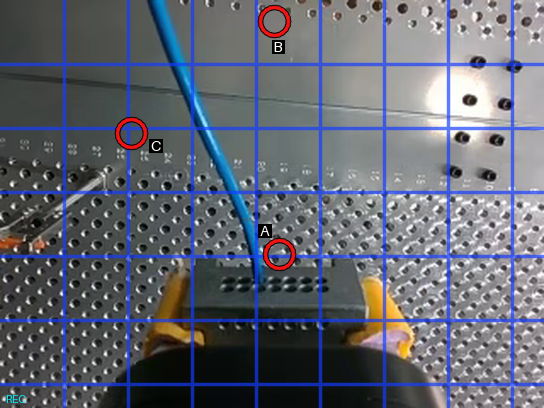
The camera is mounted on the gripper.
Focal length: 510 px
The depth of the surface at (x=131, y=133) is 43.3cm.
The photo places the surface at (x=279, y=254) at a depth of 46.5cm.
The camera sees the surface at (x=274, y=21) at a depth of 41.0cm.
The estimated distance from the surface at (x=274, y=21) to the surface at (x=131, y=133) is 14.9cm.
